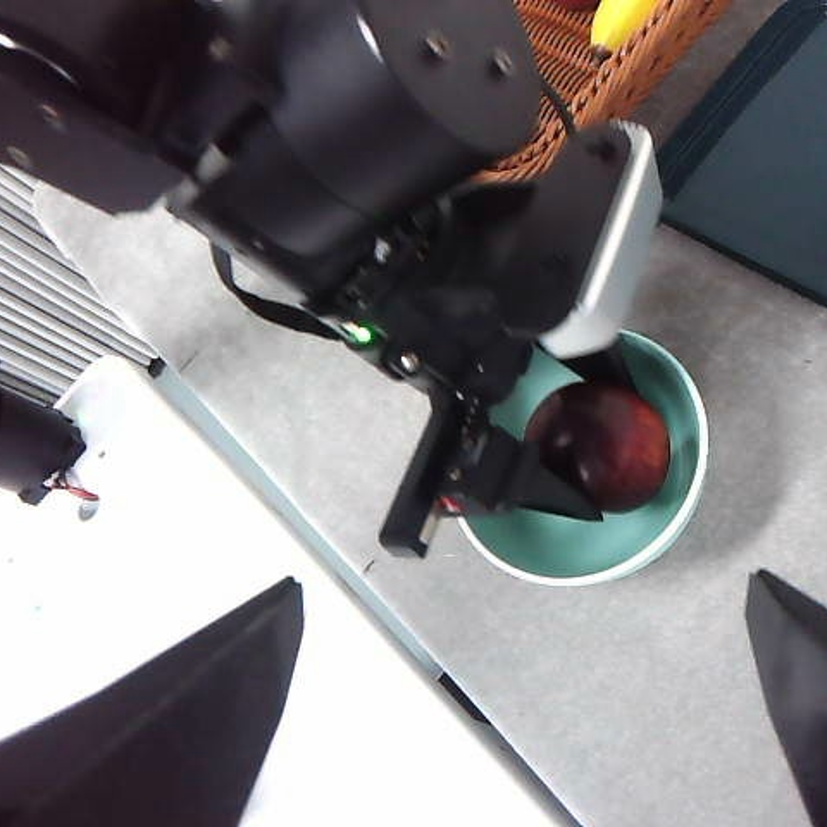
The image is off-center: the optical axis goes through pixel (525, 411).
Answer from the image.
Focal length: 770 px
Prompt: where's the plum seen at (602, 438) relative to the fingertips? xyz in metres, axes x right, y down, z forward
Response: (0.031, -0.018, 0.195)

